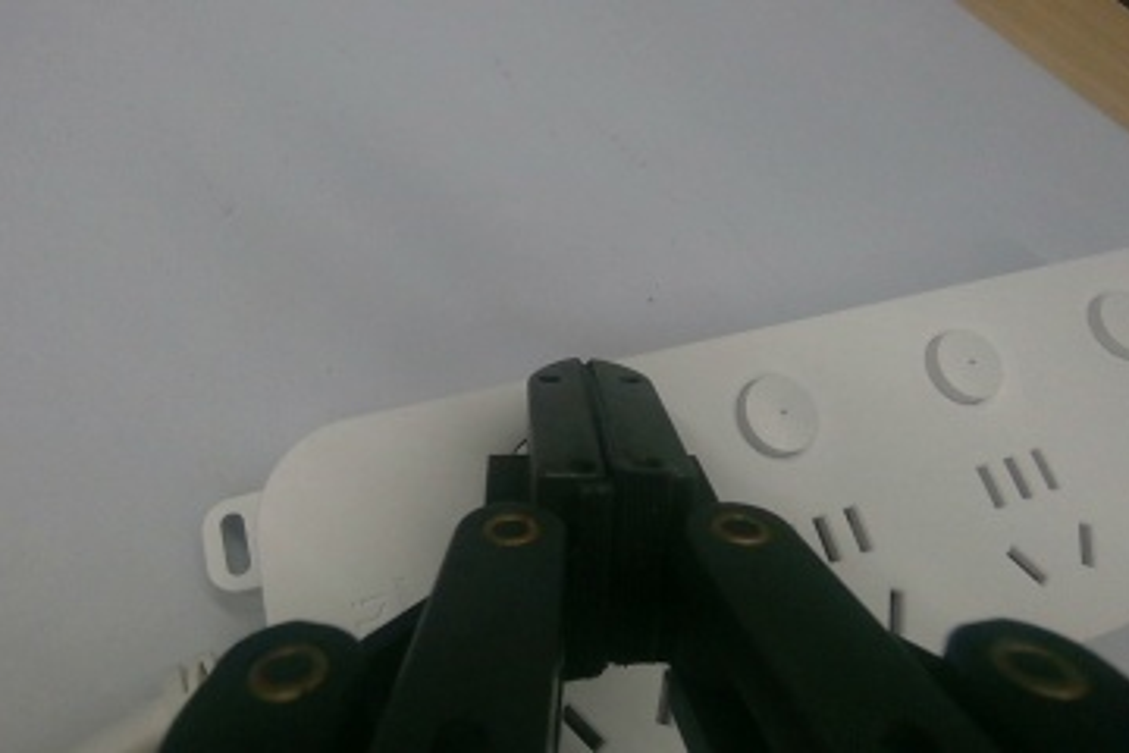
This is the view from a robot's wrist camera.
lens-to-round button seen at <779, 412> distance: 12 centimeters.
